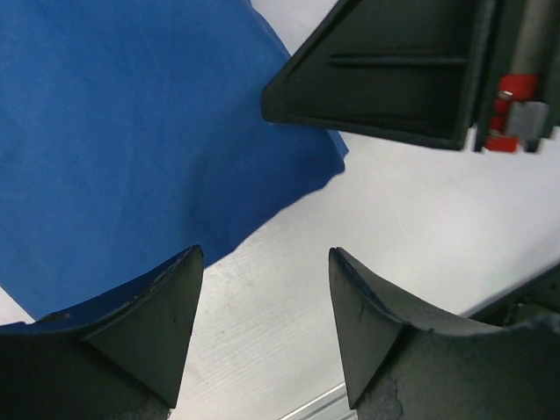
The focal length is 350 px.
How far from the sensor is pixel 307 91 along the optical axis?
0.139m

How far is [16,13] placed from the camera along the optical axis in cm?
19.0

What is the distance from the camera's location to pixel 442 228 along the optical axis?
347mm

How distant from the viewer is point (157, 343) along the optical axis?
0.095m

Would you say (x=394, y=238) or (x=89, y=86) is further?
(x=394, y=238)

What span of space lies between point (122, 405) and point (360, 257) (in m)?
0.282

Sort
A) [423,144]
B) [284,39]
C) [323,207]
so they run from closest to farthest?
[423,144] < [284,39] < [323,207]

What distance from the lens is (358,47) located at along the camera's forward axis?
122 millimetres

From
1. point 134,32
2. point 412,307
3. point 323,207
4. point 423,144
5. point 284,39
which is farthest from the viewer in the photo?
point 323,207

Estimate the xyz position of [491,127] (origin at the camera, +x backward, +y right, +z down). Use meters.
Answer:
(-0.097, 0.060, -0.023)

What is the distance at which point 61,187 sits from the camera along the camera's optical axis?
0.680ft

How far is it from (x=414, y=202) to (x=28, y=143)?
0.309m

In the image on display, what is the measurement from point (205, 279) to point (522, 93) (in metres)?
0.269

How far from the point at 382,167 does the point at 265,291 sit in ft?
0.519

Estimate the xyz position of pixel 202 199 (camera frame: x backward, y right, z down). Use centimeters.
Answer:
(-23.2, -5.2, -0.7)

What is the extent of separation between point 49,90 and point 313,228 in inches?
8.68

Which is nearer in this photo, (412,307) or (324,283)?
(412,307)

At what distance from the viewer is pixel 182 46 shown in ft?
0.667

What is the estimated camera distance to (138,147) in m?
0.213

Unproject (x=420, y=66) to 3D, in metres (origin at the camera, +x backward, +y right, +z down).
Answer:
(-0.112, 0.046, -0.047)

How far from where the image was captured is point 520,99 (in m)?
0.091

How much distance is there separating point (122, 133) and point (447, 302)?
349 millimetres

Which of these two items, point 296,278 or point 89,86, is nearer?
point 89,86
